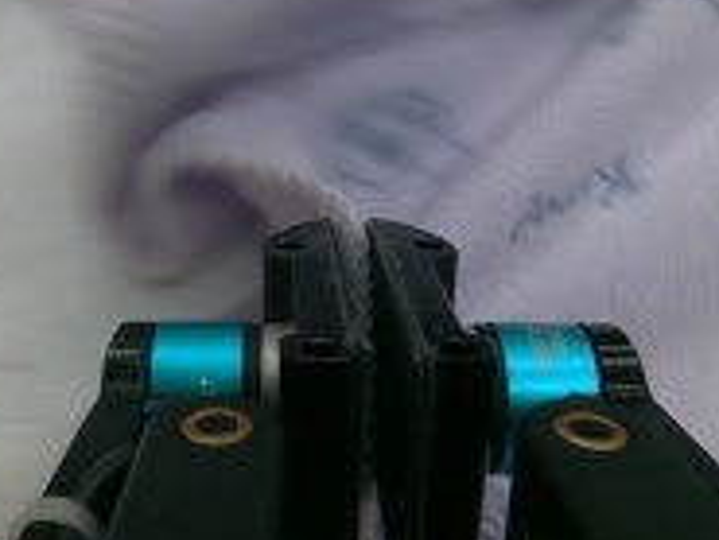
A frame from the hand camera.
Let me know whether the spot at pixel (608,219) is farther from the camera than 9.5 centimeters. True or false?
True
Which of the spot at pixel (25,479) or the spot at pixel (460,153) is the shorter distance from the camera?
spot at pixel (25,479)
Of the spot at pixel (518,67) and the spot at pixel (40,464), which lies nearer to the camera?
spot at pixel (40,464)
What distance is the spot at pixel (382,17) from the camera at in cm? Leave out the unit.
15.8
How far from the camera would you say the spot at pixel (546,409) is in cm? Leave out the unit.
7.7
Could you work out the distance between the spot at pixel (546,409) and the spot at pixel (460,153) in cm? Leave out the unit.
7.0
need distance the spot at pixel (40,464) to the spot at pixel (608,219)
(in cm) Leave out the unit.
8.9
